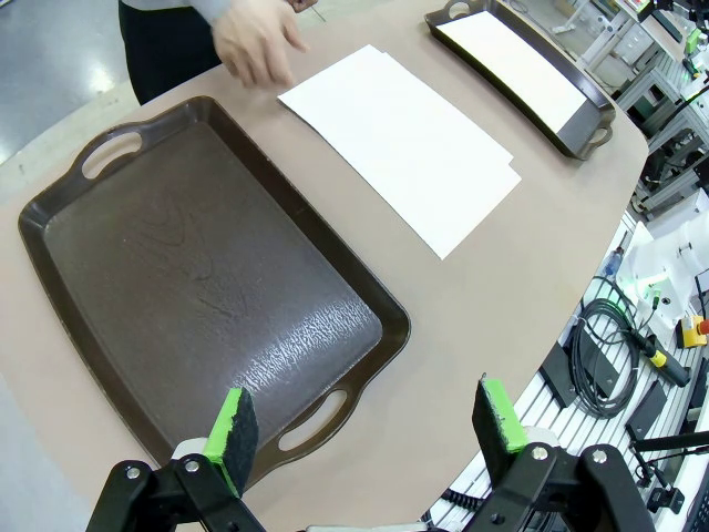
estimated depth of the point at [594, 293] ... 71.9 centimetres
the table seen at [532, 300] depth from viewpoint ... 49.4 centimetres
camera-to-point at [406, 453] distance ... 39.2 centimetres
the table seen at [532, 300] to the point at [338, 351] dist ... 27.0 centimetres
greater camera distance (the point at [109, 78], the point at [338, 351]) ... The point at [109, 78]
